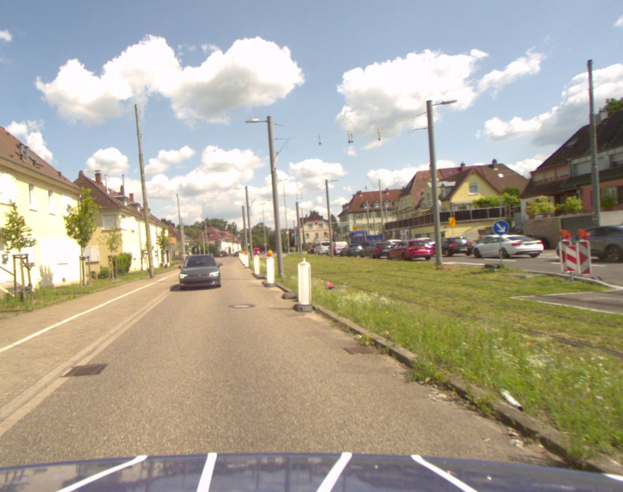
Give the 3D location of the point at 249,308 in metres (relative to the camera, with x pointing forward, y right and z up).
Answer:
(11.05, -1.83, -1.77)

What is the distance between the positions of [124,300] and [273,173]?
411 inches

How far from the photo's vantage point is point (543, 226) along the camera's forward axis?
120ft

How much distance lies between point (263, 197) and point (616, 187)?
28.9m

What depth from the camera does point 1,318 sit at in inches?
384

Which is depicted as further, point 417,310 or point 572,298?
point 572,298

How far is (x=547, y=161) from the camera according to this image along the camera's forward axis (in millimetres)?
47382

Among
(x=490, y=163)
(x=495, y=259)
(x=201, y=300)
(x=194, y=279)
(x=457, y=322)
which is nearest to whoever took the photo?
(x=457, y=322)

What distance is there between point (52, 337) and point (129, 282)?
16403 millimetres

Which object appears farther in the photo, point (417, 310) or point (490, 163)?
point (490, 163)

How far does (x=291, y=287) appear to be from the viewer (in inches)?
601

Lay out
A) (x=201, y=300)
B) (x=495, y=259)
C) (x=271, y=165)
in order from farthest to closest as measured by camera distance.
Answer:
1. (x=495, y=259)
2. (x=271, y=165)
3. (x=201, y=300)

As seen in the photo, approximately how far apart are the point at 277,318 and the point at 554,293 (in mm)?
8025

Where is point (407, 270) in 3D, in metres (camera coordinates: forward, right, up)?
(23.13, 4.67, -1.30)

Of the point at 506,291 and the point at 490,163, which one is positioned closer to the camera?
the point at 506,291

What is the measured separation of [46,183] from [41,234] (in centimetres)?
313

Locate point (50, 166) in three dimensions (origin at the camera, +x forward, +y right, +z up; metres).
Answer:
(23.17, -17.36, 5.37)

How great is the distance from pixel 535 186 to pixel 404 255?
74.5ft

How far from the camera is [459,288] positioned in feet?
48.8

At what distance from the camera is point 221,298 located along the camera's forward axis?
13.4 meters

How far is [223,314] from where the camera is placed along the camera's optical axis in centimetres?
987

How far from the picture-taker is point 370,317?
9271 millimetres

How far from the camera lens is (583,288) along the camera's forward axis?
531 inches
